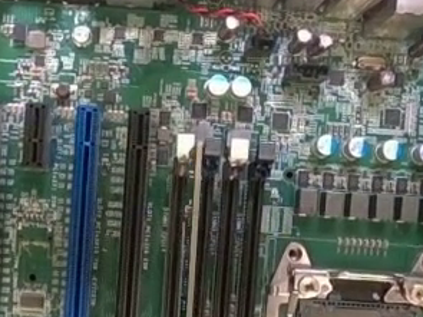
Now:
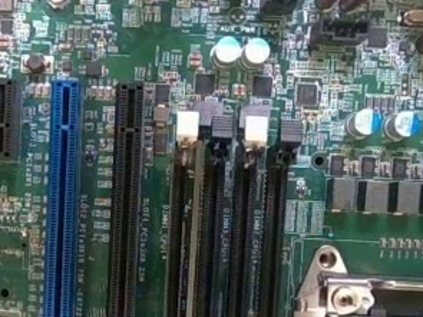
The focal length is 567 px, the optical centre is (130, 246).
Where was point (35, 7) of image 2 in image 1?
[63, 46]
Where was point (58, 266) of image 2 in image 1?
[78, 255]
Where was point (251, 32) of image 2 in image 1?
[237, 70]
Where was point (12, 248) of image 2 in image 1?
[39, 241]
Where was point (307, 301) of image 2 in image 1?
[278, 287]
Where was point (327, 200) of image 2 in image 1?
[295, 206]
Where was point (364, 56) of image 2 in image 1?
[326, 92]
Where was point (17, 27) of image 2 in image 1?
[48, 61]
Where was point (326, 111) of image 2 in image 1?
[295, 135]
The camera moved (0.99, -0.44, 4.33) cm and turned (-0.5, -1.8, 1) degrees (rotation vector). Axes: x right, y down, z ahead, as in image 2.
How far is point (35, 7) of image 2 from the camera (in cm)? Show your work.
In image 1: (63, 46)
Lens distortion: small
Corrected for the turn = (63, 46) rotated by (0.5, 1.8, -1) degrees = (77, 42)
Parallax in x = 77 − 35 = 42 px
Pixels from centre = 77 − 130 = -53 px
Depth = (focal length × move right − pixels from centre × move ahead) ÷ parallax = (567 × 0.99 − (-53) × 4.33) ÷ 42 = (561.33 − (-229.49)) ÷ 42 = 790.82 ÷ 42 = 18.8 cm
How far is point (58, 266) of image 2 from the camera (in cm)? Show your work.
In image 1: (78, 255)
Lens distortion: small
Corrected for the turn = (78, 255) rotated by (0.5, 1.8, -1) degrees = (96, 251)
Parallax in x = 96 − 58 = 38 px
Pixels from centre = 96 − 130 = -34 px
Depth = (focal length × move right − pixels from centre × move ahead) ÷ parallax = (567 × 0.99 − (-34) × 4.33) ÷ 38 = (561.33 − (-147.22)) ÷ 38 = 708.55 ÷ 38 = 18.6 cm
